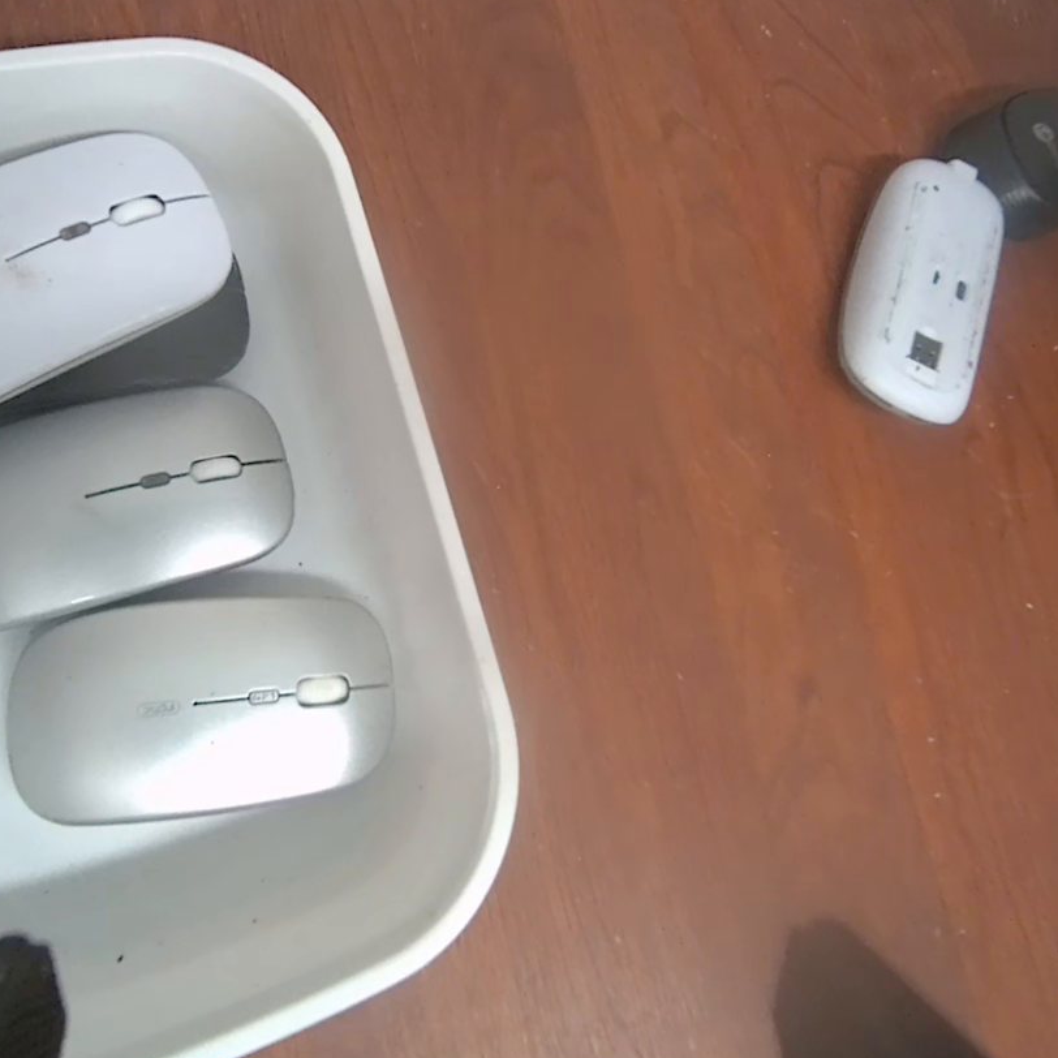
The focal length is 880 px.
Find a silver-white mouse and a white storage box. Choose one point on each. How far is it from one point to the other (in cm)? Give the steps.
Silver-white mouse: at (181, 705), depth ≈ 24.7 cm
White storage box: at (226, 928), depth ≈ 25.4 cm
Gap across the image ≈ 6.3 cm
Depth gap = 25.4 − 24.7 = 0.7 cm
Total distance = √(gap across the image² + depth gap²) = √(6.3² + 0.7²) = 6.3 cm
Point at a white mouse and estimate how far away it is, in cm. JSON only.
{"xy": [69, 249], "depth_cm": 24.5}
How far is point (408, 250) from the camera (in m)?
0.330
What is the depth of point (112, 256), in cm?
24.8
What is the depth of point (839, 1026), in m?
0.082
